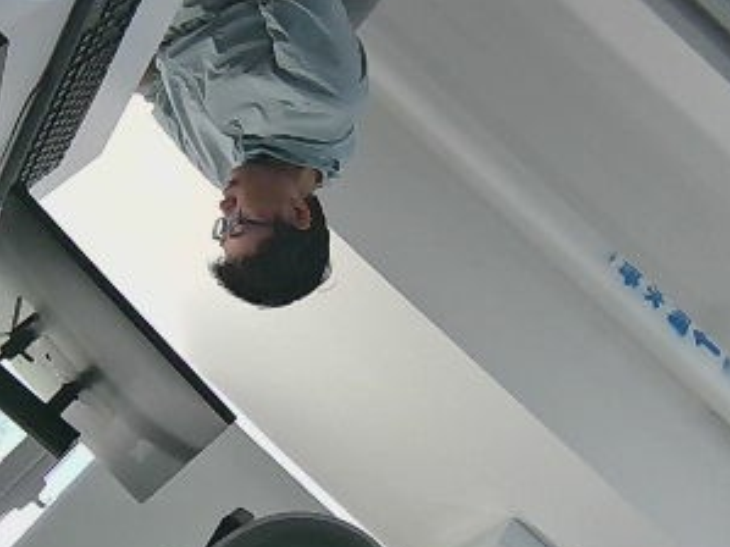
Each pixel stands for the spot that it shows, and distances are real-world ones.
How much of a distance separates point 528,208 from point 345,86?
787 millimetres

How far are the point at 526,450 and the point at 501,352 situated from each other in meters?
0.231

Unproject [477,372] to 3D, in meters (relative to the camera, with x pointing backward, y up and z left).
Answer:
(-2.486, -0.215, -0.240)

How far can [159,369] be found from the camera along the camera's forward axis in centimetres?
109.9

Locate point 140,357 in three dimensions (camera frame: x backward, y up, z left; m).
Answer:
(-1.109, -0.083, 0.222)

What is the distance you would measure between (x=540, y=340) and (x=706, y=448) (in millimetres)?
465

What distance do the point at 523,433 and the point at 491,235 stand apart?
45.6cm

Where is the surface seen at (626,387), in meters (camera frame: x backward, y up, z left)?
(-2.634, -0.259, -0.584)

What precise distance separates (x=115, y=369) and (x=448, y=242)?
1.492 m

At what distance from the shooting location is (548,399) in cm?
252.2

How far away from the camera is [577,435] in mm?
2511

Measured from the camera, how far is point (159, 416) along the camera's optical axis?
46.38 inches

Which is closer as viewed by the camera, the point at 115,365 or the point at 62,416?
the point at 115,365

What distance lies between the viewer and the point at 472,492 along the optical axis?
107.83 inches

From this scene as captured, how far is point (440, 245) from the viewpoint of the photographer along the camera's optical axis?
8.445 feet

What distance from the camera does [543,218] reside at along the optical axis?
103.31 inches

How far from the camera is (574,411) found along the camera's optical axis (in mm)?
2539

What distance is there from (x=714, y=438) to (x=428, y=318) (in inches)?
29.41

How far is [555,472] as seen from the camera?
8.369 ft
